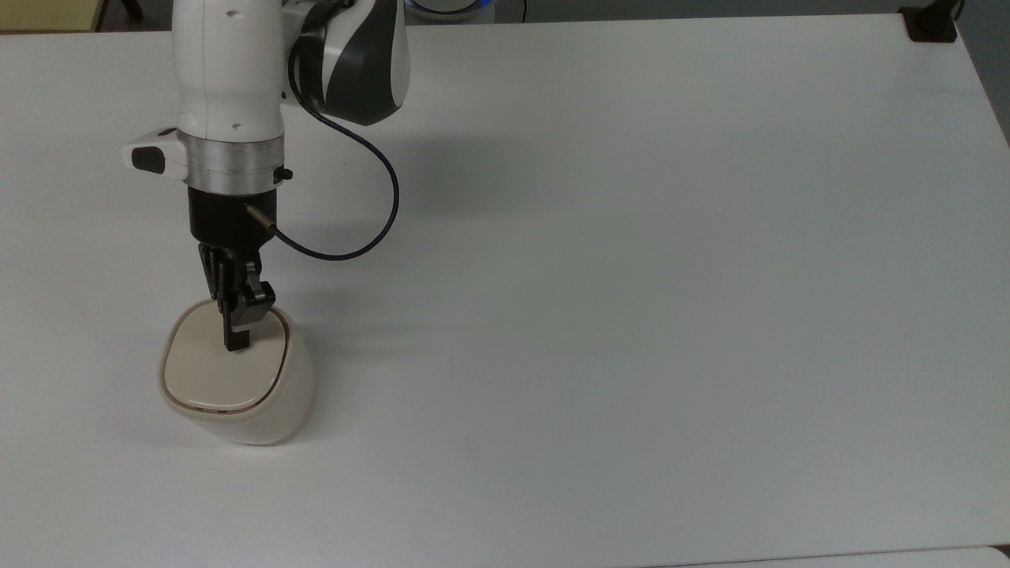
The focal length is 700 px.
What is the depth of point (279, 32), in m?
0.57
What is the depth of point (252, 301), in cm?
63.3
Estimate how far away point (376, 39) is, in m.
0.62
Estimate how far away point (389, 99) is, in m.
0.65
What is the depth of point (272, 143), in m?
0.60
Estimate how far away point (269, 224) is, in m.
0.64
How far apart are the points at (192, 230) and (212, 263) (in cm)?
4.5
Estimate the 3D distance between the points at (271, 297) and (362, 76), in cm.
21.5
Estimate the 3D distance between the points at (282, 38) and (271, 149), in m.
0.09
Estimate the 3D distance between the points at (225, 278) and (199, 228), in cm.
5.6
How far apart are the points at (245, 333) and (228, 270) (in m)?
0.08
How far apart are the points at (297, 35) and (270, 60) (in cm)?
6.3
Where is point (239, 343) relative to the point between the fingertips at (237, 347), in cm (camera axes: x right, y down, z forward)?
0.7, -0.5, -1.3
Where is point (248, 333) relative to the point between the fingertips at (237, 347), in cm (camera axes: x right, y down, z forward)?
1.7, -1.6, -1.5
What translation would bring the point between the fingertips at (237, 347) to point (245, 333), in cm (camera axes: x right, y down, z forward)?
1.5, -1.6, -1.8
